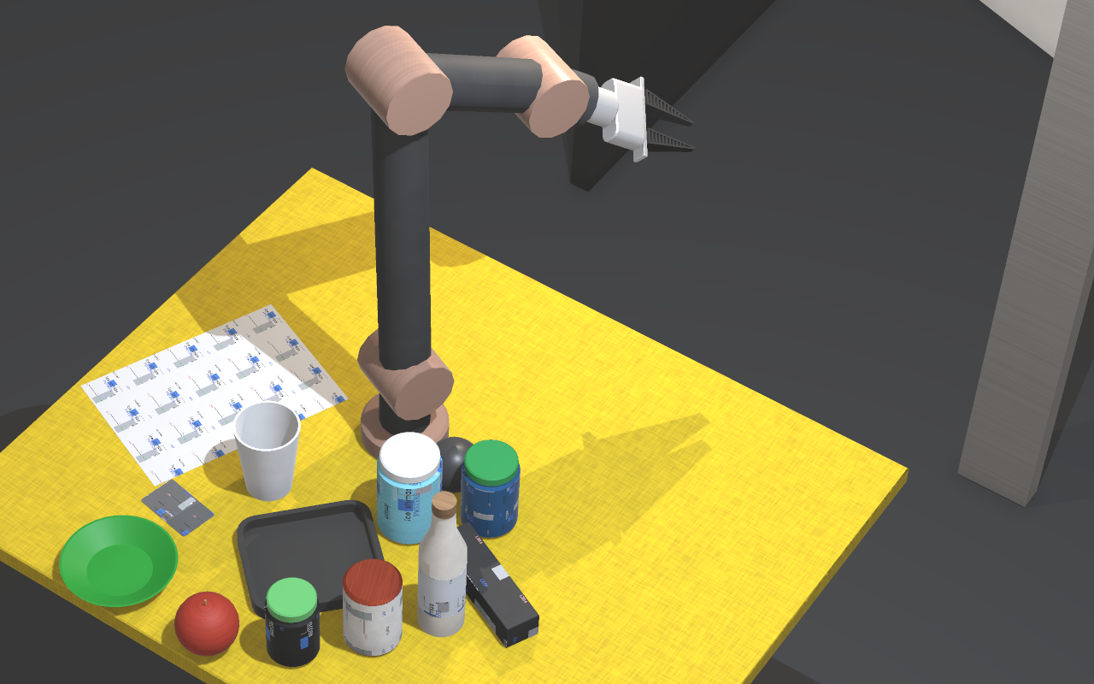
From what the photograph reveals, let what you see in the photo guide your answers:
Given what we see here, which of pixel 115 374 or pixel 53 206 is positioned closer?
pixel 115 374

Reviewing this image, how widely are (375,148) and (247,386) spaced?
581 millimetres

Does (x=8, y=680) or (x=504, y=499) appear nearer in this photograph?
(x=504, y=499)

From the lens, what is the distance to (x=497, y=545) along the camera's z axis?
362.4 centimetres

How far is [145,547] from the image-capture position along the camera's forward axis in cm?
358.6

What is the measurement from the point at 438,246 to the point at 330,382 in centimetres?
30.5

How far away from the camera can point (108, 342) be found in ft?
16.61

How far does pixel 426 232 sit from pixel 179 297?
0.59m

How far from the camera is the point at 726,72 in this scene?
5.65 metres

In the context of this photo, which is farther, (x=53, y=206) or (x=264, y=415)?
(x=53, y=206)

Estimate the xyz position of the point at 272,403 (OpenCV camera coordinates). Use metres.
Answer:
(-0.357, 0.079, 3.623)

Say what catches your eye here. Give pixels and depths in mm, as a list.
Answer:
- can [372, 607]: 3415 mm
- card [178, 507]: 3642 mm

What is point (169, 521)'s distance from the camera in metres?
3.62

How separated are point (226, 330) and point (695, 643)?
0.82m

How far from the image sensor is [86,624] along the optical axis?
462.1 centimetres

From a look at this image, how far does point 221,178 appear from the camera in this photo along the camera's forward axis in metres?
5.37

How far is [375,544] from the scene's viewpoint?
3.59 meters

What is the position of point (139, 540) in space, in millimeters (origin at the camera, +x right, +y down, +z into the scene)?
(-524, 256, 3591)
